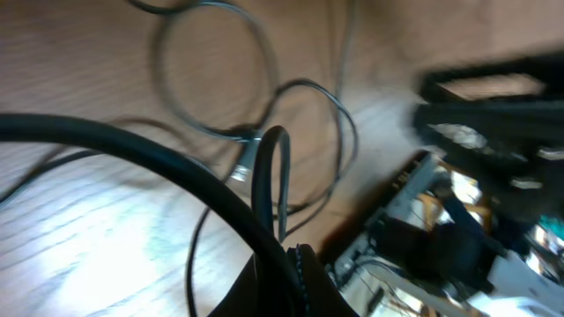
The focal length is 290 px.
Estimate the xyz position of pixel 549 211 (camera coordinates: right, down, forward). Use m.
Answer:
(0.129, 0.026, 0.138)

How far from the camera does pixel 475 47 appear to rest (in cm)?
62.7

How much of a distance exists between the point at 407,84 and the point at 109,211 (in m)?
0.445

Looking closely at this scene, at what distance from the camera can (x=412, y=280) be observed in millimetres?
366

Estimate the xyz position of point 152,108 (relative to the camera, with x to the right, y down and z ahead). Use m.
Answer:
(-0.100, -0.038, 0.219)

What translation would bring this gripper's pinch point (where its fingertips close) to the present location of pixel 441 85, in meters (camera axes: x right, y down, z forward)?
(0.097, -0.078, 0.078)

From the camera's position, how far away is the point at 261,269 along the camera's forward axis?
73mm

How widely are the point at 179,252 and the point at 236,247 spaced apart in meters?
0.062

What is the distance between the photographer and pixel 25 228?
18.2 cm

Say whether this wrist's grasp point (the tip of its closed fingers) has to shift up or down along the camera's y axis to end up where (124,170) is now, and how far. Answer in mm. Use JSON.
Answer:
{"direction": "up", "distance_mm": 25}

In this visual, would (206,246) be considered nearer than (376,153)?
Yes

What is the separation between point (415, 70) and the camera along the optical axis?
18.55 inches

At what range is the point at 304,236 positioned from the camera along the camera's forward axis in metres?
0.368

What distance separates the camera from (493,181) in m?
0.150

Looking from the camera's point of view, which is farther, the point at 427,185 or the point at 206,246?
the point at 427,185

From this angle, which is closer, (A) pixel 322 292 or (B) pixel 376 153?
(A) pixel 322 292

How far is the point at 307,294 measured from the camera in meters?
0.064

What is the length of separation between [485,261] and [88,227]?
388 millimetres

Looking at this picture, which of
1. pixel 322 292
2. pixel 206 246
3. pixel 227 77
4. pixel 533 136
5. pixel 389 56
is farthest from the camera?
pixel 389 56

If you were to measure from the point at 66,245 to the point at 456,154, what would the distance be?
0.257m

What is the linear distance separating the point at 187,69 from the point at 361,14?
24.1cm

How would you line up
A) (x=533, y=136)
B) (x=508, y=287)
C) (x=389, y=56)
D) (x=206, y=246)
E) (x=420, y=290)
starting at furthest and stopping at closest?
1. (x=389, y=56)
2. (x=420, y=290)
3. (x=508, y=287)
4. (x=206, y=246)
5. (x=533, y=136)

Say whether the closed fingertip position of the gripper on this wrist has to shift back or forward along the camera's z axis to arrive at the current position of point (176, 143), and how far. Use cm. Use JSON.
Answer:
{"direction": "forward", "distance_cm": 14.1}

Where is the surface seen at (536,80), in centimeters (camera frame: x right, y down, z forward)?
(13.2, -4.1, 14.9)

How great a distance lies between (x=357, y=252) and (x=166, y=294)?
262mm

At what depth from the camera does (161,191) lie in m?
0.236

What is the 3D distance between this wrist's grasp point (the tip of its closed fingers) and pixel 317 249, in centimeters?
31.4
